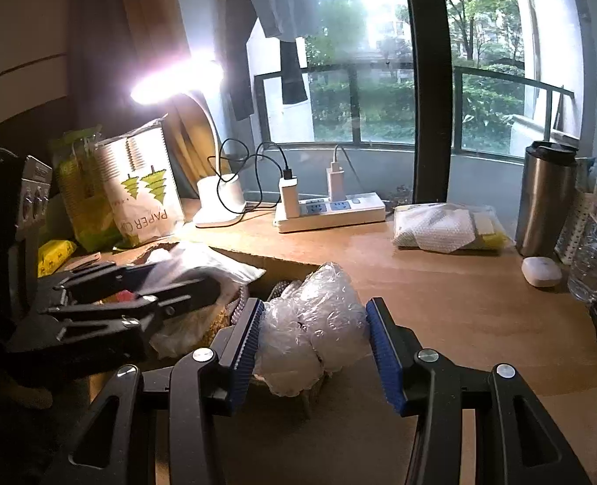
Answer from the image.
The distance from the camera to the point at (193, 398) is 6.0cm.
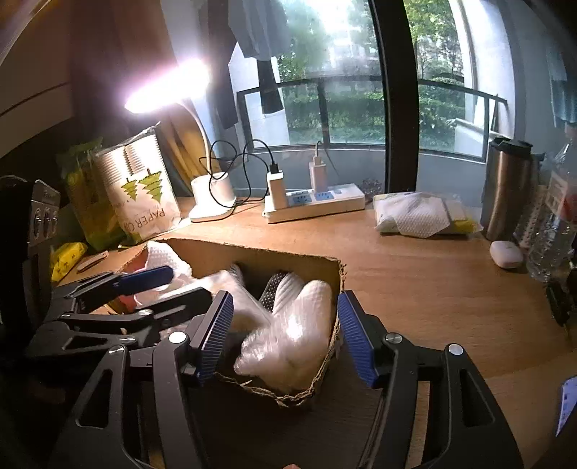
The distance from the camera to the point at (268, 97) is 47.6cm.
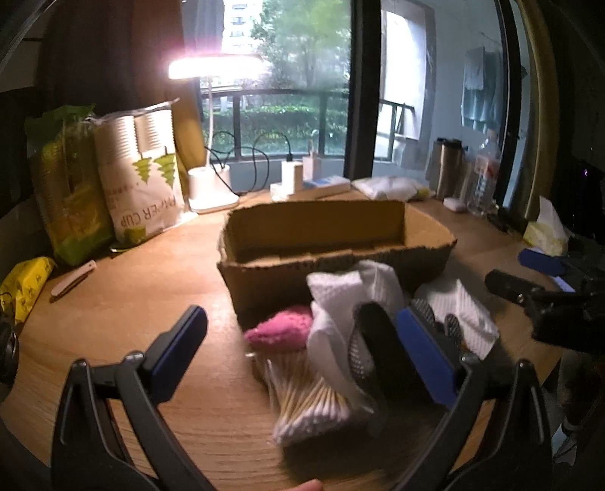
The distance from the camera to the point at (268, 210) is 29.8cm.
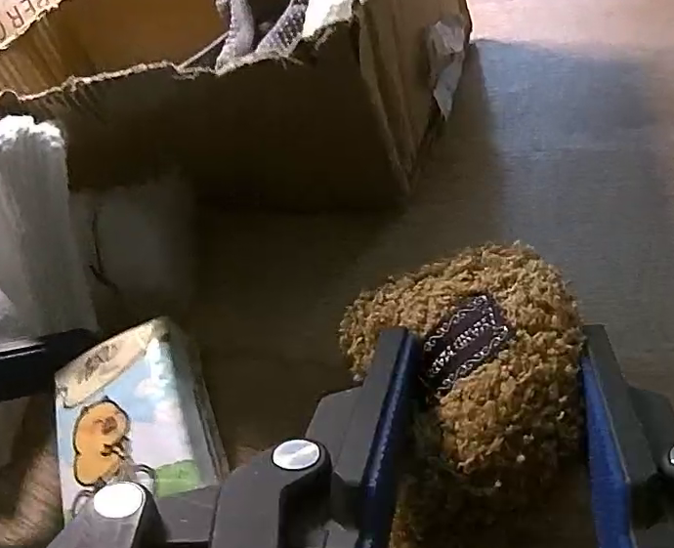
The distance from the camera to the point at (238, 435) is 16.6cm.
